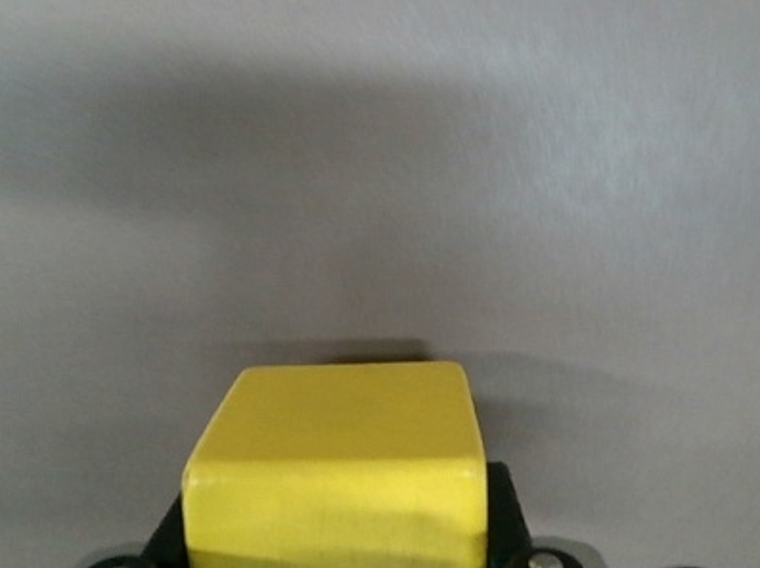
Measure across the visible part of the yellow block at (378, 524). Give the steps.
Physical size ≈ 4.8 cm
Edges: (186, 524), (485, 524)
Size in the image = 485 - 186 = 299 px
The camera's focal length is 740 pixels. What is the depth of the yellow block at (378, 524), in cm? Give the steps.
Depth = focal length * physical size / size in the image = 740 * 4.8 / 299 = 11.9 cm
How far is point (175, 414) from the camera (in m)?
0.19
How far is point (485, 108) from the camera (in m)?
0.18
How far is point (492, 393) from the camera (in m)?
0.19
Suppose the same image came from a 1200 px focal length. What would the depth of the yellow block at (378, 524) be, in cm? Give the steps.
Depth = focal length * physical size / size in the image = 1200 * 4.8 / 299 = 19.3 cm
